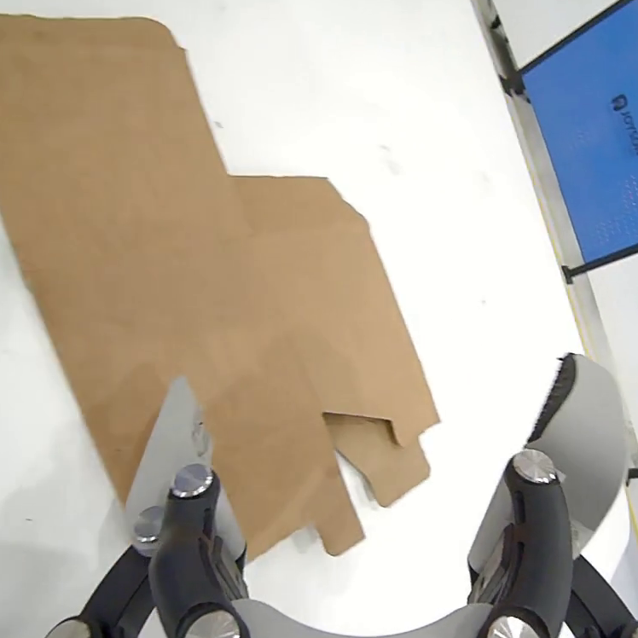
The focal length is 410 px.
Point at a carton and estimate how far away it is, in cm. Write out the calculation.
Pixel: (182, 267)
Edge pixels: (105, 19), (302, 527)
Apparent span = √((302 - 105)² + (527 - 19)²) = 545 px
Physical span ≈ 23.8 cm
Depth = focal length × physical span / apparent span = 410 × 23.8 / 545 = 17.9 cm
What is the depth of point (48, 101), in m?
0.146
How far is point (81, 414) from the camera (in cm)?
13.3
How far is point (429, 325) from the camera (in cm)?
28.0
